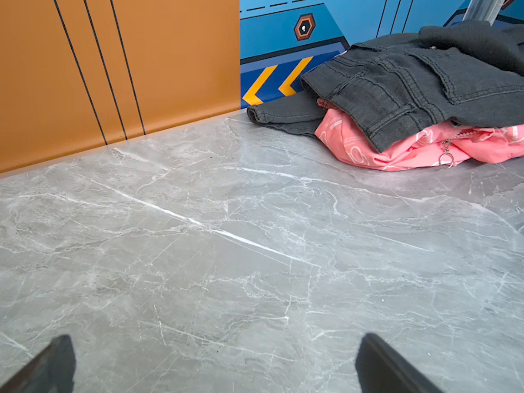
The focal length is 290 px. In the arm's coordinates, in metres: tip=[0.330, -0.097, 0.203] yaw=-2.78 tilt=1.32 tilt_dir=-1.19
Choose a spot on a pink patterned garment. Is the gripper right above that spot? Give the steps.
Pink patterned garment: at (411, 145)
Going straight down, the gripper lands: below the image
Gap right in the image ≈ 0.242 m
Gap up in the image ≈ 0.271 m
Image right, in the arm's axes = (cos(yaw), sin(yaw)) = (cos(-2.78), sin(-2.78)) = (-0.935, -0.354)
Image up, in the arm's axes = (-sin(yaw), cos(yaw)) = (0.354, -0.935)
Move = gap right · image right + gap up · image up = 0.242 · (-0.935, -0.354) + 0.271 · (0.354, -0.935) = (-0.130, -0.339) m
Target = tip + move = (0.330, -0.097) + (-0.130, -0.339) = (0.200, -0.436) m
Distance to move = √((-0.130)² + (-0.339)²) = 0.363 m
Lined up (within 0.02 m)? 0.363 ≥ 0.02, so no
